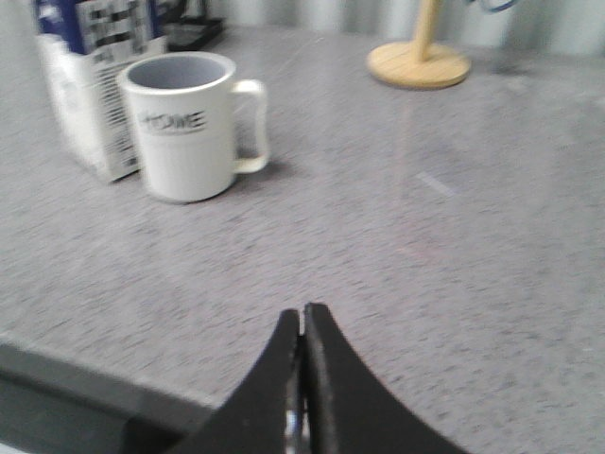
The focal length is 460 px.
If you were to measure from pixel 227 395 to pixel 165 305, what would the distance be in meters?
0.08

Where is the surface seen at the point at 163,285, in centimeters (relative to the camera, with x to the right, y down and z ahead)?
(-9.1, 4.6, 30.9)

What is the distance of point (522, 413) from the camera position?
0.782 ft

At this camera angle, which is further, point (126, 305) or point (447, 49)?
point (447, 49)

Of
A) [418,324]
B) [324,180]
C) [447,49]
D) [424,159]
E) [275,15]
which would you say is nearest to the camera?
[418,324]

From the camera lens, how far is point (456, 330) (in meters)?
0.28

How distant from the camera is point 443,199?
38.7cm

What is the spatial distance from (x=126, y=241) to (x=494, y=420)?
264mm

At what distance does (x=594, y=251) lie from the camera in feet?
1.10

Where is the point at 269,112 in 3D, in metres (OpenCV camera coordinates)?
(-0.033, -0.116, 0.520)

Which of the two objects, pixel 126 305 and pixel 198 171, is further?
pixel 198 171

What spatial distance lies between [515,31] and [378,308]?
59.1 centimetres

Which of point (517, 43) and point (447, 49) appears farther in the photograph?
point (517, 43)

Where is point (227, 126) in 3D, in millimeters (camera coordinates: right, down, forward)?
(-57, -70, 365)

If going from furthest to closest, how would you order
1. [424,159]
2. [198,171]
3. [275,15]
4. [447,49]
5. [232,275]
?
1. [275,15]
2. [447,49]
3. [424,159]
4. [198,171]
5. [232,275]

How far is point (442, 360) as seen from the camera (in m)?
0.26

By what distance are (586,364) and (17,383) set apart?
13.56 inches

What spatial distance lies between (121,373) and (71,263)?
105 millimetres

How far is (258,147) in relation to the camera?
0.46 m

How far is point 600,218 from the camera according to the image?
36.8 cm

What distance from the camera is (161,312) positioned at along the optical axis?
0.29m

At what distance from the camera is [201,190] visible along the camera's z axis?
37.6cm

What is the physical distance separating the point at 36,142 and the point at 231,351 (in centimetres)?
32.9
